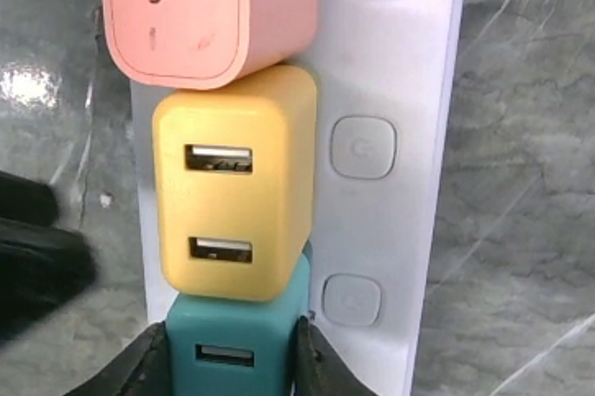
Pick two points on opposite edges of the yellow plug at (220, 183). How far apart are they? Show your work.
Physical size ≈ 3.2 cm
Endpoints: (156, 183), (313, 183)
Size in the image = 313 − 156 = 157 px
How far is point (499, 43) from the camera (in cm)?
16.4
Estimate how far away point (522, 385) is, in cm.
20.3
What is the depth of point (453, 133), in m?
0.176
